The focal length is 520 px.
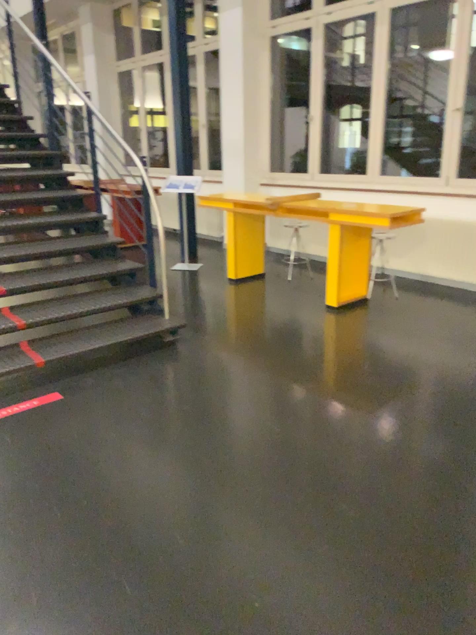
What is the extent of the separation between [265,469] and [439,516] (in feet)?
2.44

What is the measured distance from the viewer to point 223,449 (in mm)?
2543

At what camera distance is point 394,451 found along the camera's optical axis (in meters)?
2.48

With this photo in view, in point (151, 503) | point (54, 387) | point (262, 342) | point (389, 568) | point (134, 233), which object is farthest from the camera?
point (134, 233)

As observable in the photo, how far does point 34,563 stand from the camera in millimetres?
1869

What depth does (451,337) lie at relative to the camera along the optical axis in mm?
3836

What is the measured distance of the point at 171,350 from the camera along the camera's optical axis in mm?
3787

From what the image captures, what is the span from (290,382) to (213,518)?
4.22 ft

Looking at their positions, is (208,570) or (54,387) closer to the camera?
(208,570)

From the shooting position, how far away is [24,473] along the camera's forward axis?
93.4 inches

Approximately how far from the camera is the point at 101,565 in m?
1.85

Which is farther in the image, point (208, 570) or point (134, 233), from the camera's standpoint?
point (134, 233)

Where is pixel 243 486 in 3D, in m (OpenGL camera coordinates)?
(0.03, -0.76, -2.26)

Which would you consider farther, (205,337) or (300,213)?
(300,213)

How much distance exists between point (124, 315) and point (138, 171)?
1.08m

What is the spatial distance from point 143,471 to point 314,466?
2.56ft

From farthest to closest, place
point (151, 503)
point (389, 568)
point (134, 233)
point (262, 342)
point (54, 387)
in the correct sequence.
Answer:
point (134, 233), point (262, 342), point (54, 387), point (151, 503), point (389, 568)

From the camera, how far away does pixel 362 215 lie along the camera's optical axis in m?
4.26

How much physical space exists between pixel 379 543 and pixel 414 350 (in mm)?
1962

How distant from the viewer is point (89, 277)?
4.07m

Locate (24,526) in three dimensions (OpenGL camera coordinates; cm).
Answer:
(-83, -85, -206)

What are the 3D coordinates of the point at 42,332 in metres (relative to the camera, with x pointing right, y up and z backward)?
(-1.33, -0.15, -3.56)

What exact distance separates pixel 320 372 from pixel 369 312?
1.30 metres
